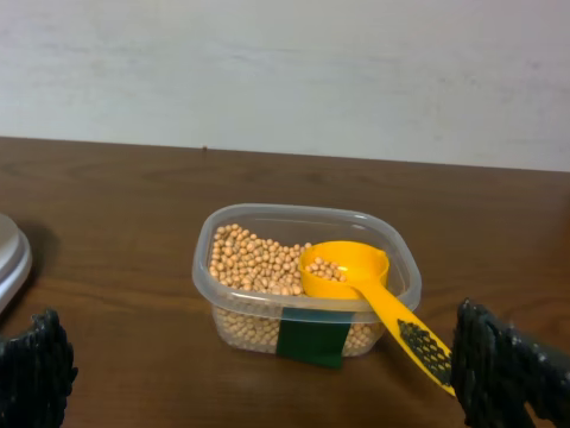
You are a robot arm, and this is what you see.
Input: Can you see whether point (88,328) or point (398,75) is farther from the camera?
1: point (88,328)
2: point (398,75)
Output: 2
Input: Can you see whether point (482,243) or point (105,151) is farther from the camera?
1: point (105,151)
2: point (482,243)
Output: 1
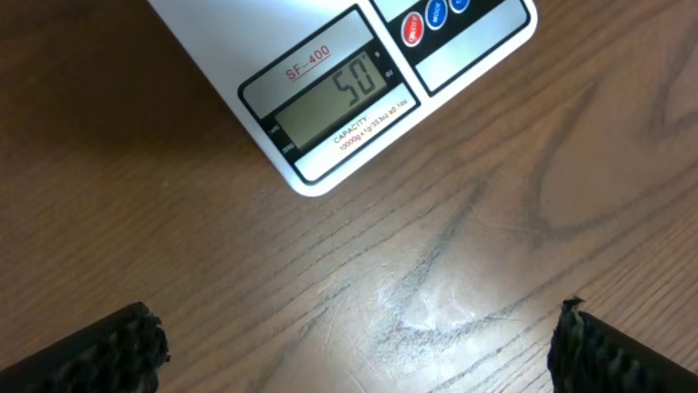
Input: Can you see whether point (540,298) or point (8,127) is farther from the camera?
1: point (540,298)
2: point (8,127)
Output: 1
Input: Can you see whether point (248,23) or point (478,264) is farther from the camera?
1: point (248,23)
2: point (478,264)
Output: 2
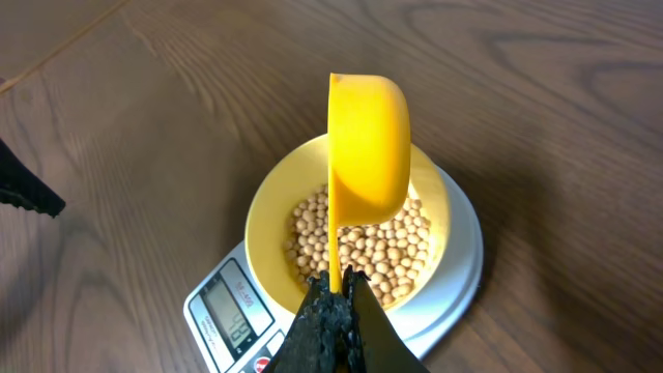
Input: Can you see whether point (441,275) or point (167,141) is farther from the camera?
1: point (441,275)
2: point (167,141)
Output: 2
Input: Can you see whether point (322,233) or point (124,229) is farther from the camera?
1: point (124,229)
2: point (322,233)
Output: 1
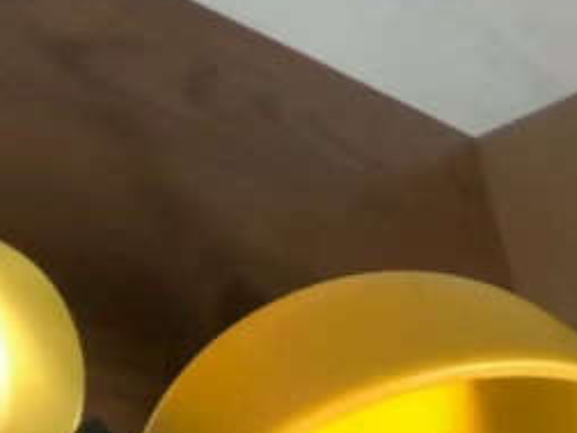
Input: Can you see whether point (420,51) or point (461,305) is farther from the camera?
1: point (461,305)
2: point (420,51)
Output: 2
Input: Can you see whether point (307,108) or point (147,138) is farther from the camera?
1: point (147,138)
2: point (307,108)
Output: 2
